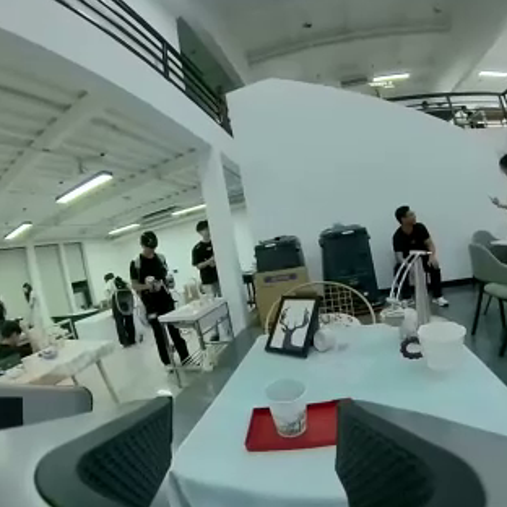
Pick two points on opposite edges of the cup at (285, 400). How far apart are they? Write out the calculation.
Real size ~ 9.7 cm
Edge pixels: (283, 379), (290, 434)
Apparent size = sqrt((290 - 283)**2 + (434 - 379)**2) = 55 px
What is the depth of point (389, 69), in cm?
400.4
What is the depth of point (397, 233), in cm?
274.2
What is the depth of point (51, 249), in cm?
510.4
